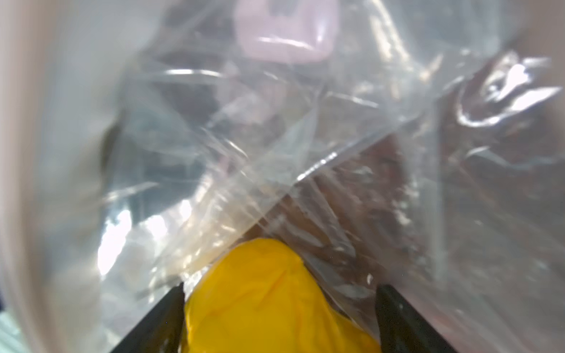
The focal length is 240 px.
### How far does the surface at (367, 106) sit from the surface at (214, 69)?
~2.3 inches

### So is the surface at (367, 106) further from the camera than 2 inches, would you say?
Yes.

### How much distance separates the camera from the surface at (310, 218)?
It's roughly 4.0 inches from the lens.

### I'd like the distance from the camera to the surface at (363, 38).
That's 2.9 inches.

### Tell me how far into the scene the surface at (214, 69) sits, measured from the camera.
I'd estimate 3.5 inches.

### How far back from the lens is the surface at (390, 66)?
Its depth is about 2.9 inches.

### What's the depth to the surface at (300, 125)?
The surface at (300, 125) sits about 3.5 inches away.

### Distance of the surface at (435, 214) from the lens?
The camera is 3.5 inches from the surface at (435, 214).

